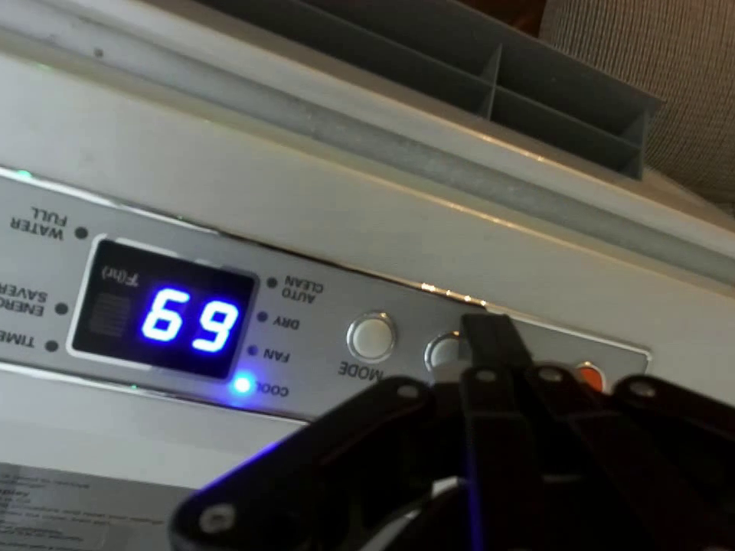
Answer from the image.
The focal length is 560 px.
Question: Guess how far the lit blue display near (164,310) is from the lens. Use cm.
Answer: 15.3 cm

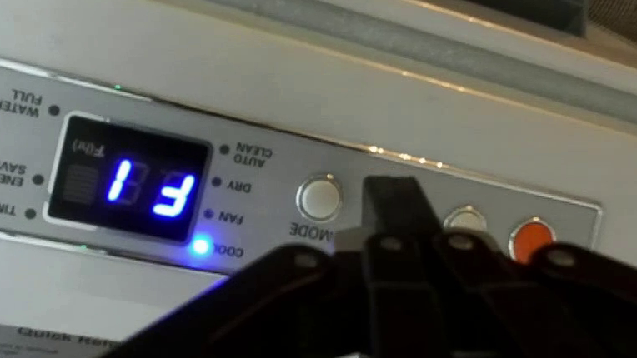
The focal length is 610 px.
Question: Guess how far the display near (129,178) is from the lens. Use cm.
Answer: 17.6 cm

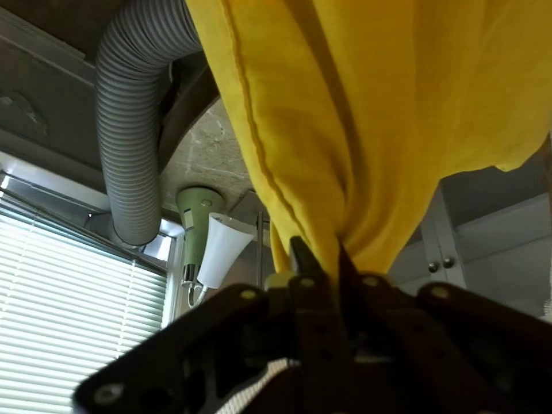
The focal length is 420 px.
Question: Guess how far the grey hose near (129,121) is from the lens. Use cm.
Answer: 84.5 cm

